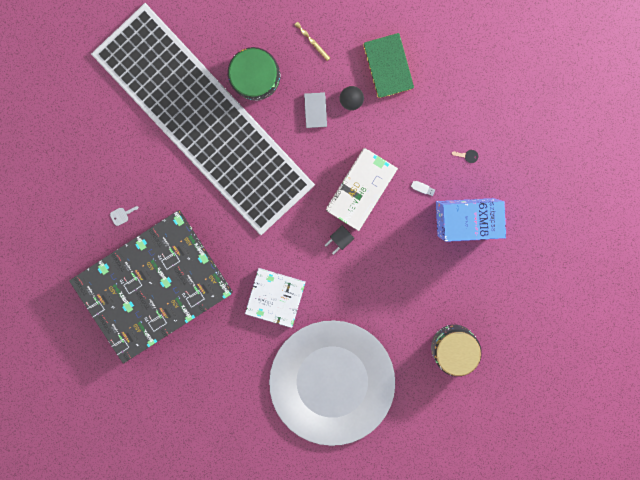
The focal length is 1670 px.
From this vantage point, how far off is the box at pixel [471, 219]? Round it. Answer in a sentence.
I'd estimate 2.8 meters.
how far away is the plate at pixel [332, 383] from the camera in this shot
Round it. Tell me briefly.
Depth: 3.0 meters.
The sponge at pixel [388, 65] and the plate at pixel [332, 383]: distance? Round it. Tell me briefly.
Around 0.6 meters.
